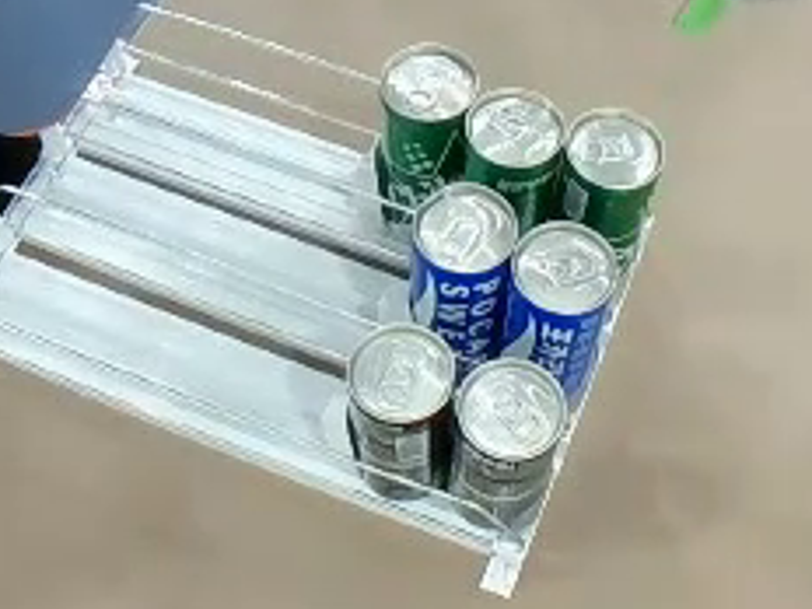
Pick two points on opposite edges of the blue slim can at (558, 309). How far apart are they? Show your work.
Actual size ≈ 4.9 cm
Edges: (507, 295), (605, 323)
Size in the image = √((605 − 507)² + (323 − 295)²) = 102 px
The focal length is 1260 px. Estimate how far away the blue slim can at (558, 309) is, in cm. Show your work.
Depth = focal length × actual size ÷ size in the image = 1260 × 4.9 ÷ 102 = 60.5 cm
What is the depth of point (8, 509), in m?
0.667
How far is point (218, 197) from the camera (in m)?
0.762
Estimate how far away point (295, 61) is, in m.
0.819
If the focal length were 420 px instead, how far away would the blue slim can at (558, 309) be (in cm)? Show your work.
Depth = focal length × actual size ÷ size in the image = 420 × 4.9 ÷ 102 = 20.2 cm
